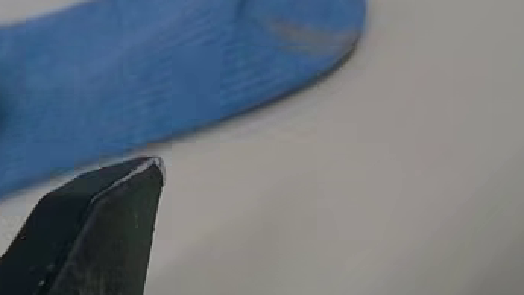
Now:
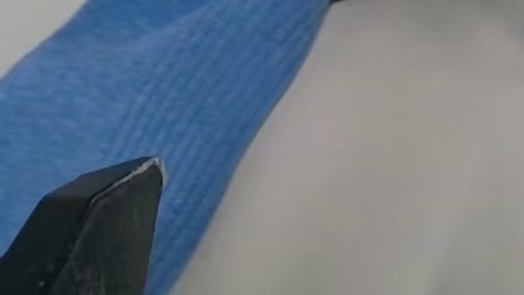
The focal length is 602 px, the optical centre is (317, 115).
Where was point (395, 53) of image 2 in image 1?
out of view
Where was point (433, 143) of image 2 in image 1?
out of view
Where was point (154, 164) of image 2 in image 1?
on the gripper
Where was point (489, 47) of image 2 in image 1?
out of view
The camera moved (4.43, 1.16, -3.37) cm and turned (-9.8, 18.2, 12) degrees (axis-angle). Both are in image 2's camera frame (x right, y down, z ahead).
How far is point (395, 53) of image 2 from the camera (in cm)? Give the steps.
Same point in image 1: out of view, so can't triangulate
Depth by eye ≈ 19.6 cm
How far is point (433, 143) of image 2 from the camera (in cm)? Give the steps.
Same point in image 1: out of view, so can't triangulate
Depth by eye ≈ 17.6 cm
